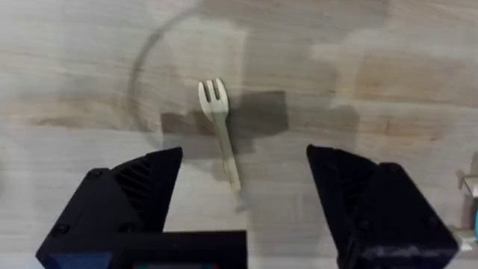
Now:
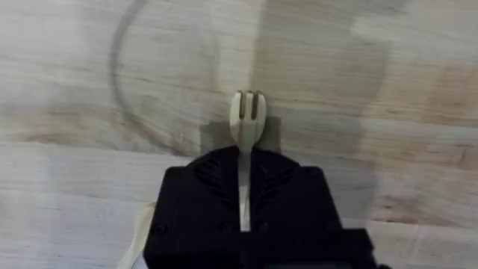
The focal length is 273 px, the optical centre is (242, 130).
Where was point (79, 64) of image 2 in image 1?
[88, 58]
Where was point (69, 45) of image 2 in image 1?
[81, 44]
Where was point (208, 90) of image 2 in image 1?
[191, 77]
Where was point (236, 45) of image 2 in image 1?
[211, 42]
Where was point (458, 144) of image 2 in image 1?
[382, 115]
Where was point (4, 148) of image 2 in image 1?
[17, 132]
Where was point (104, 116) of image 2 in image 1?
[107, 100]
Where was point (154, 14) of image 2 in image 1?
[149, 19]
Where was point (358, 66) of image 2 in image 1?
[302, 57]
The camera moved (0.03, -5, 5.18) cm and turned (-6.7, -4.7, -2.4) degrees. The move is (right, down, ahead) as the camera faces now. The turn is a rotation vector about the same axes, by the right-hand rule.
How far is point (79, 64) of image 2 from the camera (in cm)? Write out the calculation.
Match in image 1: (88, 58)
Lens distortion: small
Without the rotation = (88, 58) rotated by (6.7, 4.7, 2.4) degrees = (115, 20)
Shift in y = 20 - 64 = -44 px
Pixels from centre = 20 - 130 = -110 px
Depth = (focal length · move down - pixels from centre · move ahead) / shift = (273 · (-5) - (-110) · 5.18) / (-44) = (-1365 - (-569.8)) / (-44) = -795.2 / (-44) = 18.1 cm
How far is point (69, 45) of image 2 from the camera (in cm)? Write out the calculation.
Match in image 1: (81, 44)
Lens distortion: small
Without the rotation = (81, 44) rotated by (6.7, 4.7, 2.4) degrees = (108, 6)
Shift in x = 108 - 69 = 39 px
Pixels from centre = 108 - 242 = -134 px
Depth = (focal length · move right - pixels from centre · move ahead) / shift = (273 · 0.03 - (-134) · 5.18) / 39 = (8.19 - (-694.12)) / 39 = 702.31 / 39 = 18.0 cm
